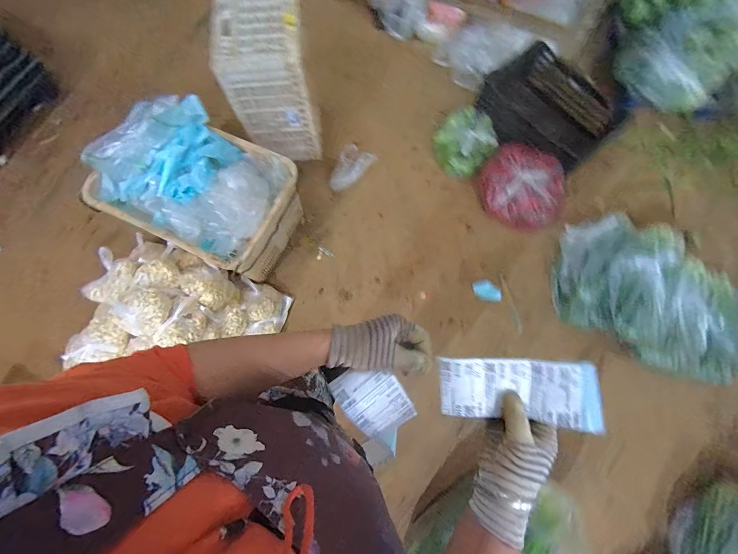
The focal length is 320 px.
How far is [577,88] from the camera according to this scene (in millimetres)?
1511

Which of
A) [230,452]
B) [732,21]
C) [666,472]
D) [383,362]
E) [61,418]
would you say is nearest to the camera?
[61,418]

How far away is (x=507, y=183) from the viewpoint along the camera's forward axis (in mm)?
1362

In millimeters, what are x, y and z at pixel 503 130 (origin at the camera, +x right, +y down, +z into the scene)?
(636, -692, 1495)

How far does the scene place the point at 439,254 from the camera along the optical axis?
1485 millimetres

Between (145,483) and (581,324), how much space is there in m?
1.481

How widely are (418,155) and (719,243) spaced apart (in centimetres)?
138.1

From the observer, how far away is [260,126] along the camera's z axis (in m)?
1.341

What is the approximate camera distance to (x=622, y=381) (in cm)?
121.3

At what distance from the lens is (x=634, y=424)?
46.80 inches

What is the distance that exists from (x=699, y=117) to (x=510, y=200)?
41.83 inches

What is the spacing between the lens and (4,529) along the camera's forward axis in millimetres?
130

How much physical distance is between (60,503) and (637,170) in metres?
1.893

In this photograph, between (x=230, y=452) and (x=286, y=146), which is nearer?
(x=230, y=452)

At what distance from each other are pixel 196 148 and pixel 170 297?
54.6 cm

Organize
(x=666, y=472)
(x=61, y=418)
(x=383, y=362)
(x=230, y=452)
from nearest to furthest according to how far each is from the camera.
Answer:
(x=61, y=418) → (x=230, y=452) → (x=383, y=362) → (x=666, y=472)

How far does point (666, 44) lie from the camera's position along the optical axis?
1.411m

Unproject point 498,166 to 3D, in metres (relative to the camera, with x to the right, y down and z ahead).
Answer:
(0.573, -0.488, 1.400)

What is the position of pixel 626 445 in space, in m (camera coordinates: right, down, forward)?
(0.965, 0.630, 1.185)

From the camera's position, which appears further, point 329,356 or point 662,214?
point 662,214

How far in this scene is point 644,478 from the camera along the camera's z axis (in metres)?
1.140

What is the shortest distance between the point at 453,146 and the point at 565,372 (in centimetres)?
133.8

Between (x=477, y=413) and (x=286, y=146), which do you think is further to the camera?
(x=286, y=146)
